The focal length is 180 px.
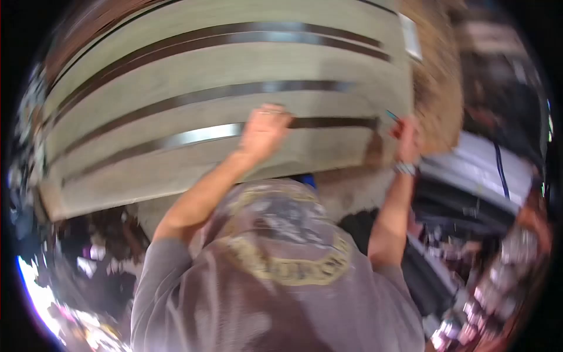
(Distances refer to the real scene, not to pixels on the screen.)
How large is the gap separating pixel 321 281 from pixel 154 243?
0.291m

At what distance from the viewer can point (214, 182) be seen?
0.358 metres

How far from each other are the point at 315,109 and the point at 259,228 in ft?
1.092

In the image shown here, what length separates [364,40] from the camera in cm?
39.1

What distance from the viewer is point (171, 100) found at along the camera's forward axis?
1.193ft

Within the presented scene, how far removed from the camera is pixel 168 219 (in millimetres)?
288

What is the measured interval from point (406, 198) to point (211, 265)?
1.334 ft

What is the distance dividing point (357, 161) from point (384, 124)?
0.488 feet

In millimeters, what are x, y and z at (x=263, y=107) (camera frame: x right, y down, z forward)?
(-45, -171, 381)

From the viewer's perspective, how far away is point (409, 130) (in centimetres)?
32.4

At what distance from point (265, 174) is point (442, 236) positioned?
9.408 ft

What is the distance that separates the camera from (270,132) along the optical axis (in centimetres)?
36.8

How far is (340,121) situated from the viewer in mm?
454

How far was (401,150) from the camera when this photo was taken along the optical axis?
347 millimetres

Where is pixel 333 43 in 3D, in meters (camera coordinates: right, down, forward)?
(0.143, -0.395, 0.384)

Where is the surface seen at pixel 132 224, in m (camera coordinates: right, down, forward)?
(-1.474, 0.404, 1.258)

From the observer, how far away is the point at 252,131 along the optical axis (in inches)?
14.80
